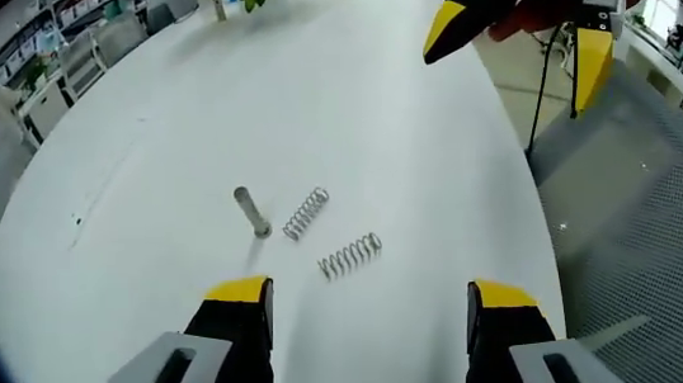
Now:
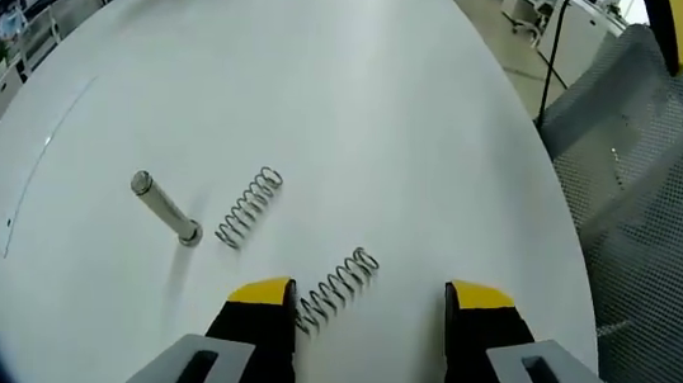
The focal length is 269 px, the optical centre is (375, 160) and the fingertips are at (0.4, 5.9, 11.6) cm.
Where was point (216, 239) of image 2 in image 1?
[282, 234]
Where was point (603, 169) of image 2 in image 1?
[594, 184]
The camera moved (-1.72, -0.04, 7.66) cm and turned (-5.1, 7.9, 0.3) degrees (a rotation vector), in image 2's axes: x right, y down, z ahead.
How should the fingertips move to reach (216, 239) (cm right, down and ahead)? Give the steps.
In image 1: (282, 234)
Lens distortion: too large to triangulate
Estimated depth ≈ 13.0 cm
Right of the camera ≈ -9.1 cm
Down from the camera ≈ 4.5 cm
Offset = (right, down, depth) − fingertips = (-9.1, 4.5, 13.0) − (0.4, 5.9, 11.6) = (-9.5, -1.4, 1.4) cm
Between the fingers? no
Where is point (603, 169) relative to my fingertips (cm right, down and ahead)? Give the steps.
In image 1: (594, 184)
Lens distortion: too large to triangulate
Estimated depth ≈ 18.3 cm
Right of the camera ≈ 21.2 cm
Down from the camera ≈ 0.8 cm
Offset = (right, down, depth) − fingertips = (21.2, 0.8, 18.3) − (0.4, 5.9, 11.6) = (20.8, -5.1, 6.7) cm
Between the fingers? no
